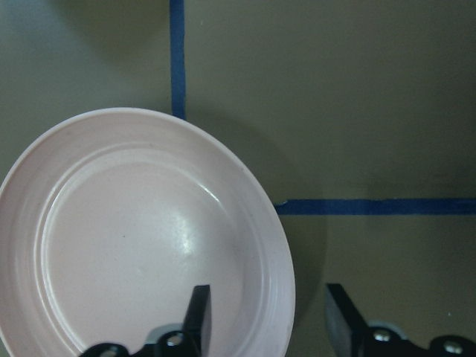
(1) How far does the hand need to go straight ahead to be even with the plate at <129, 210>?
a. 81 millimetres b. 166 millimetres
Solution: a.
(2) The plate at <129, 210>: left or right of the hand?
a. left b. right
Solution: a.
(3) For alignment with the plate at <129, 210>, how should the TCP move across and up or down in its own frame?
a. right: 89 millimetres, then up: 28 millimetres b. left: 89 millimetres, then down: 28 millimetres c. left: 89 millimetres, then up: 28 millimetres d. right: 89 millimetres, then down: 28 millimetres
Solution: c.
